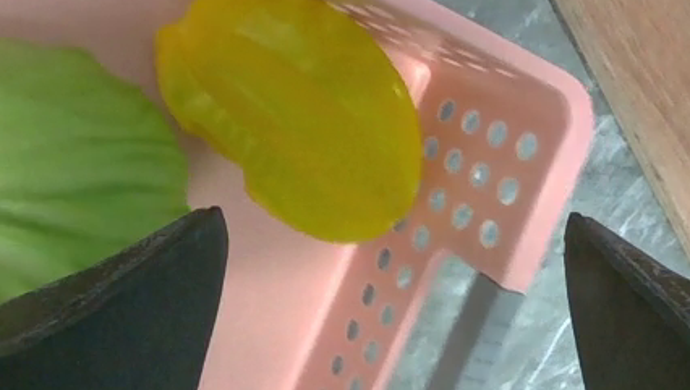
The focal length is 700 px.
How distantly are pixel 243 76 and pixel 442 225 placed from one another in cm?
8.3

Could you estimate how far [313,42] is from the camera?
20.6cm

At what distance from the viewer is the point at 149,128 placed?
18.5 cm

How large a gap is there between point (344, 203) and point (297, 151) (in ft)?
0.077

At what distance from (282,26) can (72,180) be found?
7.2cm

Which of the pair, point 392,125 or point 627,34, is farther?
point 627,34

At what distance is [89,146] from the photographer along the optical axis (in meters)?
0.175

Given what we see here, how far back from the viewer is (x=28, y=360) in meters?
0.081

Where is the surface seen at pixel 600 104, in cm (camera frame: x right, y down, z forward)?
(11.6, -4.1, 30.4)

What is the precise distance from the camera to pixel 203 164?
244 mm

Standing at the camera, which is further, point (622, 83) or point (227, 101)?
point (622, 83)

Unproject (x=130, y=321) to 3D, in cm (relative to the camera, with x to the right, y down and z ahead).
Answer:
(-3.0, 1.8, 10.6)

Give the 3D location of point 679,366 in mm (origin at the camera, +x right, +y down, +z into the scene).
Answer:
(40, 21, 81)

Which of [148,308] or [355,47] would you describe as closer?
[148,308]

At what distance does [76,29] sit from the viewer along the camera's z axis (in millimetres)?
219

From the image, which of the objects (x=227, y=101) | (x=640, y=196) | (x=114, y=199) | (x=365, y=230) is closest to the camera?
(x=114, y=199)

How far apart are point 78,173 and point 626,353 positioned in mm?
129

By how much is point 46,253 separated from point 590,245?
0.397 feet

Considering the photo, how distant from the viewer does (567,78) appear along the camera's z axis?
192 mm

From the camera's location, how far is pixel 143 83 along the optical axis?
0.230 meters

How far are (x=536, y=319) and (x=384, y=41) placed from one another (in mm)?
162

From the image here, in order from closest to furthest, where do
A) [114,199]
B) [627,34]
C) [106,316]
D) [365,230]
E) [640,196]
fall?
[106,316] < [114,199] < [365,230] < [627,34] < [640,196]

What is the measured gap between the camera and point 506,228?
210 mm
